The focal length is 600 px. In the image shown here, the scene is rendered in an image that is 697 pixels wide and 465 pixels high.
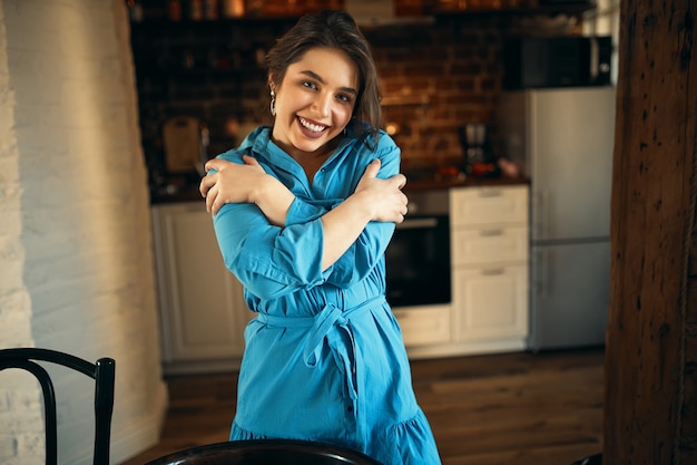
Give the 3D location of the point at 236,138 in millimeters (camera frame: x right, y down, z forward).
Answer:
(-710, -593, 3836)

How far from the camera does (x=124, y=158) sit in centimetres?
250

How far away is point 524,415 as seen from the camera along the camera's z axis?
9.22 feet

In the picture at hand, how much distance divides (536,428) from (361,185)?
1.96 m

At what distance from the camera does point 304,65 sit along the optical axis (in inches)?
44.6

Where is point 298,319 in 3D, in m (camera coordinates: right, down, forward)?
(-0.09, 0.16, 1.15)

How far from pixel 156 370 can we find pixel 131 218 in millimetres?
790

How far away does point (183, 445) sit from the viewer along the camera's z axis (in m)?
2.65

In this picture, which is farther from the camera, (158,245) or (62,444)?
(158,245)

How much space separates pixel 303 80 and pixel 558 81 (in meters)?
2.76

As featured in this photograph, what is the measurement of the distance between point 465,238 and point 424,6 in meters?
1.55

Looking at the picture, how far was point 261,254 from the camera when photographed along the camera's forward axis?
41.3 inches

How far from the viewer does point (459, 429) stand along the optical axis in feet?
8.86

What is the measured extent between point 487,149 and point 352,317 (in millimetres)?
3055

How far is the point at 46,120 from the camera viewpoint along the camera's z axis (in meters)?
2.11

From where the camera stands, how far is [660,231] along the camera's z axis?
1.48 m

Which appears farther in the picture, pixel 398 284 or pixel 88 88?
pixel 398 284

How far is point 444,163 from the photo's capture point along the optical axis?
4.05 m

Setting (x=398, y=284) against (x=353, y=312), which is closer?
(x=353, y=312)

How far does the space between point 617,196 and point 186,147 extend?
9.26ft

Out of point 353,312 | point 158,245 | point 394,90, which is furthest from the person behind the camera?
point 394,90

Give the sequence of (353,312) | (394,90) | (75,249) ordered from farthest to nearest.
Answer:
(394,90) > (75,249) > (353,312)

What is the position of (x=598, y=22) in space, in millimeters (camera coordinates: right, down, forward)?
(1641, -1374, 3971)
